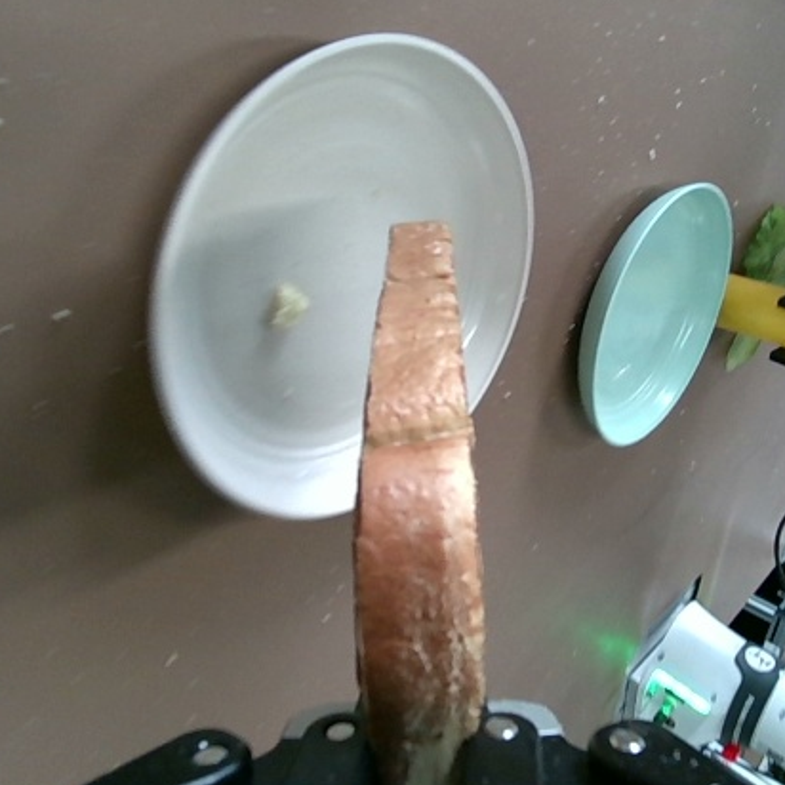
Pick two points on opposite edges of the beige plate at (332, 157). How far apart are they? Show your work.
Physical size ≈ 19.1 cm
Edges: (262, 511), (419, 39)
Size in pixels = sqrt((419 - 262)^2 + (511 - 39)^2) = 497 px
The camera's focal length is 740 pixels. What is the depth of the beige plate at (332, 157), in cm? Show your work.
Distance = focal length * physical size / size in pixels = 740 * 19.1 / 497 = 28.4 cm
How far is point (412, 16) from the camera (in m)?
0.299
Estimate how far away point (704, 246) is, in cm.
58.1
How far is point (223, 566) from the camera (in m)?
0.326
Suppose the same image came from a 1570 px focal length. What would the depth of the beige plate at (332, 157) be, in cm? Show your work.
Distance = focal length * physical size / size in pixels = 1570 * 19.1 / 497 = 60.3 cm
